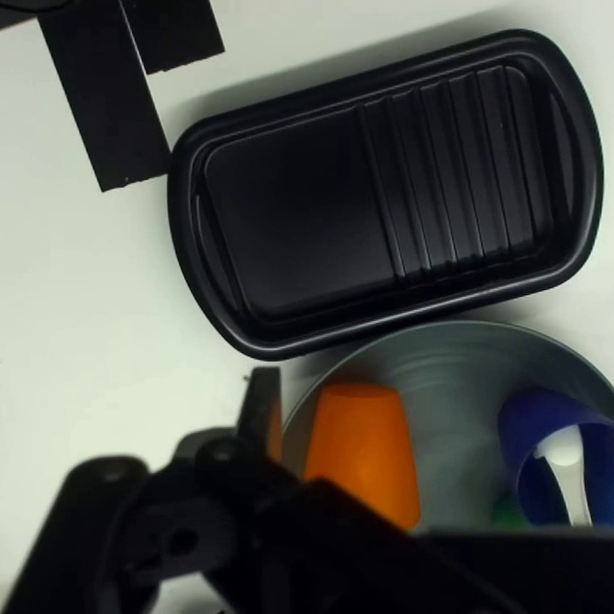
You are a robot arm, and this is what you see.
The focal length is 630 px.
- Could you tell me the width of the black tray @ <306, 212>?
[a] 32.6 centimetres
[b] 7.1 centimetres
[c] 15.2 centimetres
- [c]
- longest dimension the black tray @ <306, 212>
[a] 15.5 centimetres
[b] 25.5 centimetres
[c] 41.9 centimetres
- [b]
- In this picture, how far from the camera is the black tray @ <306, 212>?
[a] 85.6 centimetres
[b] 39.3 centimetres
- [b]
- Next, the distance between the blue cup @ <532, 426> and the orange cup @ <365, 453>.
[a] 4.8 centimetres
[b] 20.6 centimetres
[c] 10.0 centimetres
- [c]
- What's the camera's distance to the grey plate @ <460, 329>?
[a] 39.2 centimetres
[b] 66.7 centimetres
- [a]
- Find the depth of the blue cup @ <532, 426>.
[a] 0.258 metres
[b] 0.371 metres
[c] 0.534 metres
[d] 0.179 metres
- [b]
